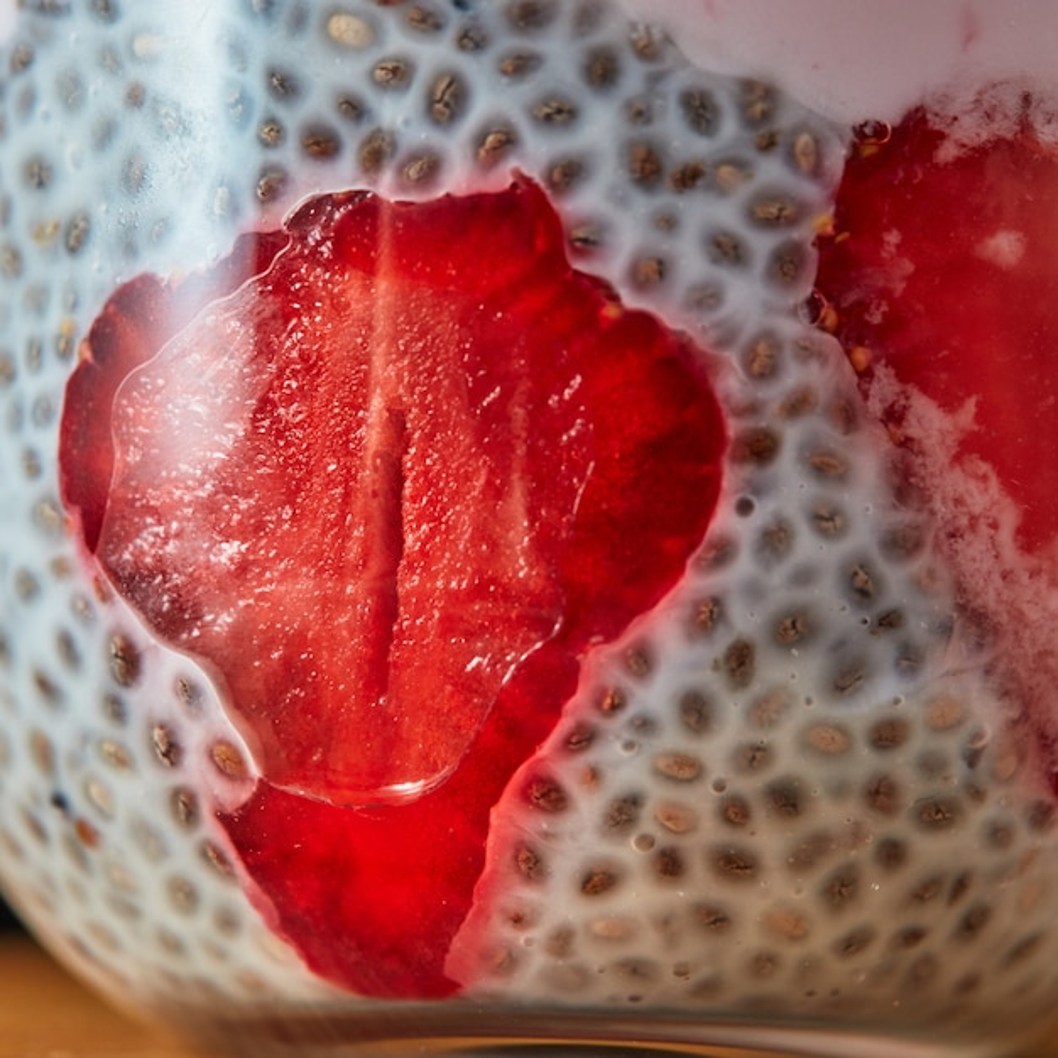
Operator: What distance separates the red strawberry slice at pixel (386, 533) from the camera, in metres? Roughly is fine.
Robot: 0.13 metres
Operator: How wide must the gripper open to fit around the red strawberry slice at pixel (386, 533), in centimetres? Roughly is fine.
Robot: 3 centimetres
